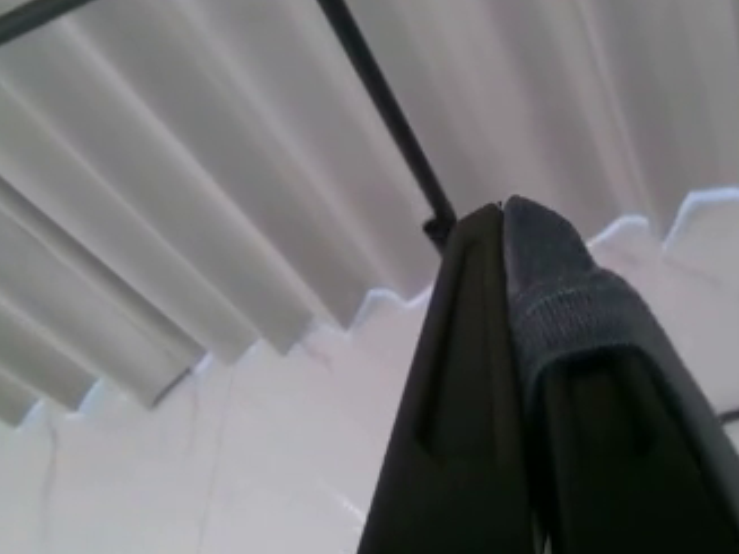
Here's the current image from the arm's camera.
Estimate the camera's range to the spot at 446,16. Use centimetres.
124.4cm

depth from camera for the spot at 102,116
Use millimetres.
1398mm

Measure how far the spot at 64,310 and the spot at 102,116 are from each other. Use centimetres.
57.0cm

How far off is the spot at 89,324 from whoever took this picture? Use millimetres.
1817mm

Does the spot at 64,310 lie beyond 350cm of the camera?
no

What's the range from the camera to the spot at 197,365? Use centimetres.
196.6cm

